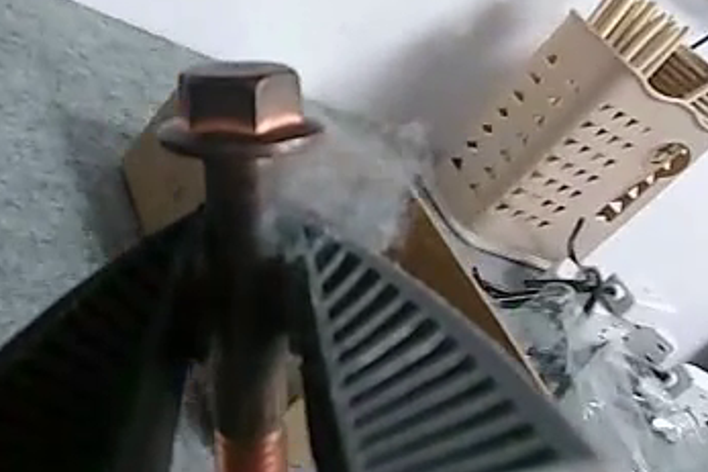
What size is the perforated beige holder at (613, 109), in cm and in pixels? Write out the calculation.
Actual span ~ 18.1 cm
Edge pixels: (479, 242), (683, 39)
Span in pixels = sqrt((683 - 479)**2 + (242 - 39)**2) = 288 px
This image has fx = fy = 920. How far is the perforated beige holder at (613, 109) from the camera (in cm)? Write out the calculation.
Distance from the camera = focal length * actual span / span in pixels = 920 * 18.1 / 288 = 57.8 cm
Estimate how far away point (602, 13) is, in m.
0.59
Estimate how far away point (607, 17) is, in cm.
58.7
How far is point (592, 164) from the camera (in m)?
0.57
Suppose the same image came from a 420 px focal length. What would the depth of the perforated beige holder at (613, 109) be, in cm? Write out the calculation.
Distance from the camera = focal length * actual span / span in pixels = 420 * 18.1 / 288 = 26.4 cm
